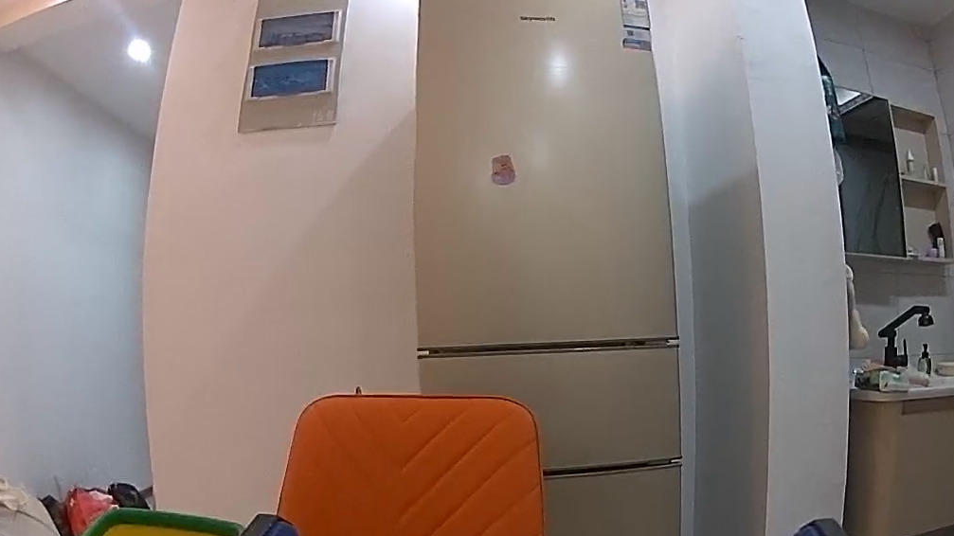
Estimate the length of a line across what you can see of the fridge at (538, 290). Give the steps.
Real size: about 51.2 cm
Endpoints: (417, 294), (674, 287)
Apparent size = sqrt((674 - 417)^2 + (294 - 287)^2) = 257 px
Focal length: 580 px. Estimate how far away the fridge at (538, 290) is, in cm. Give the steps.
Depth = focal length * real size / apparent size = 580 * 51.2 / 257 = 115.5 cm
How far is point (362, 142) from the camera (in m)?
1.57
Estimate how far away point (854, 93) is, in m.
1.75
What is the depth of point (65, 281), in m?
2.33
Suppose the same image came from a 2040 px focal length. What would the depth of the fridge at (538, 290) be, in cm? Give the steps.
Depth = focal length * real size / apparent size = 2040 * 51.2 / 257 = 406.4 cm
